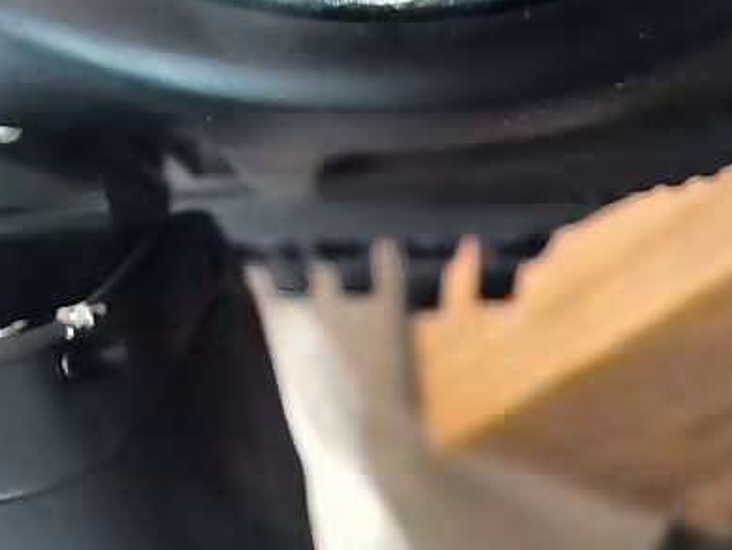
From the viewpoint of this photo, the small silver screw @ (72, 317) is 5.4 centimetres away.
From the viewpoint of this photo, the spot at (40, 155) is 5.9 centimetres away.
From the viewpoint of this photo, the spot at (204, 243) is 6.7 centimetres away.
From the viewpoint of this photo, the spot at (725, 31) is 5.6 centimetres away.
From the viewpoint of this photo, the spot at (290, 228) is 7.5 centimetres away.
